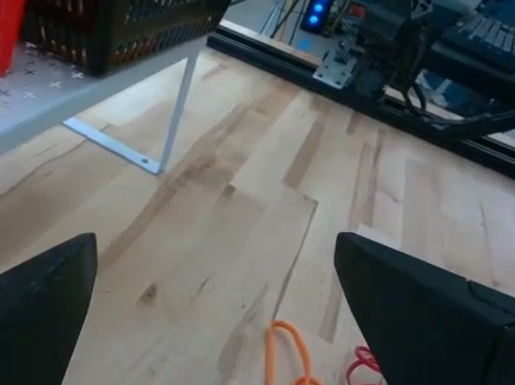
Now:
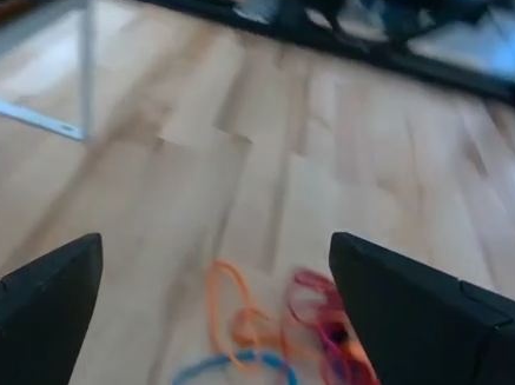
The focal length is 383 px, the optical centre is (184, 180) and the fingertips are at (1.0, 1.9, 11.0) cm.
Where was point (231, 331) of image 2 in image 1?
out of view
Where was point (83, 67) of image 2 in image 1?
[175, 109]
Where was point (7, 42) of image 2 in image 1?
[131, 79]
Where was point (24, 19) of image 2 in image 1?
[147, 60]
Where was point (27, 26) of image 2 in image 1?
[148, 67]
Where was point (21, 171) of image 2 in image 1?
[99, 195]
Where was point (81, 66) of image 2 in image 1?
[175, 108]
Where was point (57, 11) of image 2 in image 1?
[172, 57]
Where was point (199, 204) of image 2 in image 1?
[264, 257]
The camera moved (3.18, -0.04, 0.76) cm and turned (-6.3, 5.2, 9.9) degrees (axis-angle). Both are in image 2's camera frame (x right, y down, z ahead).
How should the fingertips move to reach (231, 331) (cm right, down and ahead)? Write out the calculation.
Match in image 1: out of view, so can't triangulate
Depth by eye ≈ 24.4 cm
Right of the camera = (x − centre x) × depth ÷ focal length = (231 − 184) × 24.4 ÷ 383 = 3.0 cm
Down from the camera = (y − centre y) × depth ÷ focal length = (331 − 180) × 24.4 ÷ 383 = 9.6 cm
Offset = (right, down, depth) − fingertips = (3.0, 9.6, 24.4) − (1.0, 1.9, 11.0) = (2.0, 7.7, 13.4) cm
Would closing now pinch that exact spot? no
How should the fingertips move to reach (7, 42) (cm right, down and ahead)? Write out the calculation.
Match in image 1: (131, 79)
Lens distortion: small
Corrected for the turn = (131, 79) rotated by (6.3, -5.2, -9.9) degrees = (71, 45)
Disparity in x = 71 − 7 = 64 px
Pixels from centre = 71 − 184 = -113 px
Depth = (focal length × move right − pixels from centre × move ahead) ÷ disparity = (383 × 3.18 − (-113) × 0.76) ÷ 64 = (1217.94 − (-85.88)) ÷ 64 = 1303.82 ÷ 64 = 20.4 cm
Right of the camera ≈ -9.6 cm
Down from the camera ≈ -7.5 cm
Offset = (right, down, depth) − fingertips = (-9.6, -7.5, 20.4) − (1.0, 1.9, 11.0) = (-10.6, -9.4, 9.4) cm
Would closing now pinch that exact spot? no
